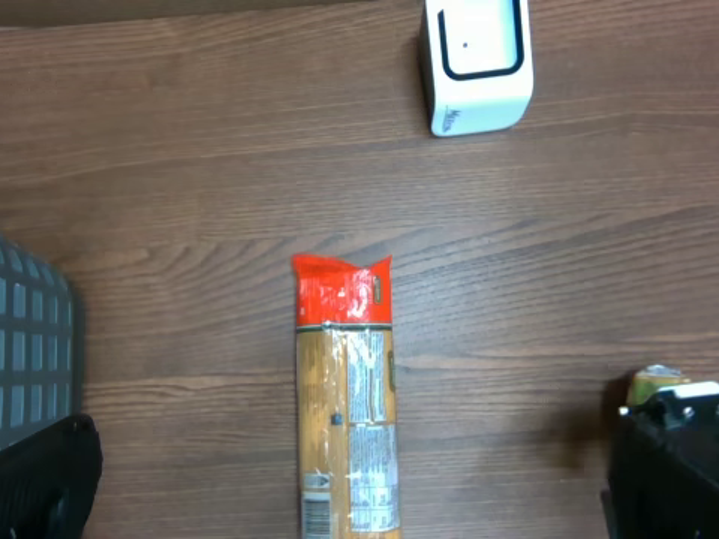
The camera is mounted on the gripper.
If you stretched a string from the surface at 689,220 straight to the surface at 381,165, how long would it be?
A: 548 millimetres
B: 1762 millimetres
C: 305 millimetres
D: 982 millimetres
C: 305 millimetres
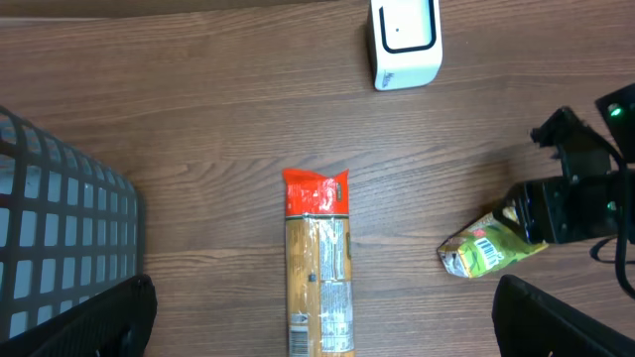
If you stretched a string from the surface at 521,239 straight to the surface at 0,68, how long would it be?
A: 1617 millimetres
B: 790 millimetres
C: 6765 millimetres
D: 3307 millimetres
B: 790 millimetres
